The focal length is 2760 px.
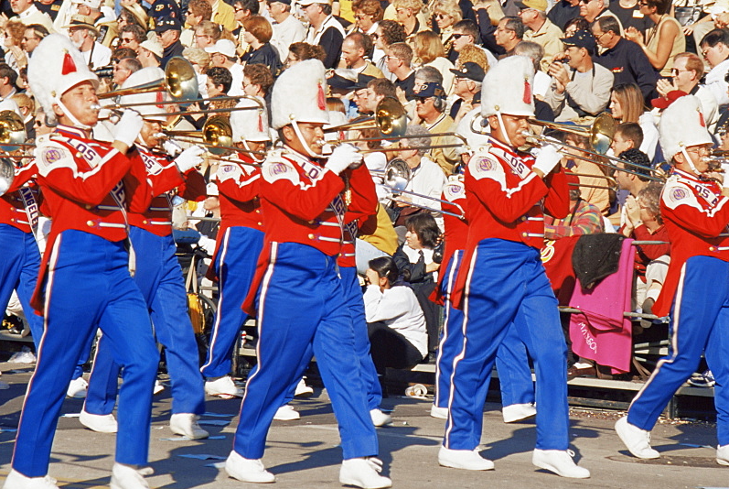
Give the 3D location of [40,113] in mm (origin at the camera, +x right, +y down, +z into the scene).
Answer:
(-2598, -1053, 22136)

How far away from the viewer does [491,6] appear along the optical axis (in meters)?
28.5

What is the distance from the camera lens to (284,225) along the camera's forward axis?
45.7 feet

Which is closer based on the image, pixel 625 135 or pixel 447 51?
pixel 625 135

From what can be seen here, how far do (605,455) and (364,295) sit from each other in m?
5.18

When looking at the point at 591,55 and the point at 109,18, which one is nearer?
the point at 591,55

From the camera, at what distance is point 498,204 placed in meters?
14.8

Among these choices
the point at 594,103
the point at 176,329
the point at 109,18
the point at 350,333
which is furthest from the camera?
the point at 109,18

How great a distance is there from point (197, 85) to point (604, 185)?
6971 millimetres

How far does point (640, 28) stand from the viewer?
26393mm

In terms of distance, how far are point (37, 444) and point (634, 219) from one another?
8.79 meters

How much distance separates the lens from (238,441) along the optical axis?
540 inches

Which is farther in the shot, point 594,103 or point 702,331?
point 594,103

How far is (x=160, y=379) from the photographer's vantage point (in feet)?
74.5

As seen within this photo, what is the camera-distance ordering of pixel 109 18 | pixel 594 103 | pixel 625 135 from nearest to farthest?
1. pixel 625 135
2. pixel 594 103
3. pixel 109 18

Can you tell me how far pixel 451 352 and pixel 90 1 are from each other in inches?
668

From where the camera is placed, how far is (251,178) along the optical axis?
19.3 m

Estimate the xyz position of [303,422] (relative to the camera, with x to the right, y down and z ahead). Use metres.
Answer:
(-0.41, 1.20, 18.67)

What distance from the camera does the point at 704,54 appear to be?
81.1ft

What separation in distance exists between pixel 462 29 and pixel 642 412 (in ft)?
38.6

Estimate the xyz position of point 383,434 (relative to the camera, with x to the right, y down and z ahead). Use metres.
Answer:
(0.12, 1.21, 17.54)

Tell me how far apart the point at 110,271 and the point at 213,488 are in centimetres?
131

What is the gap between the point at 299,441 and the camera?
16.7 meters
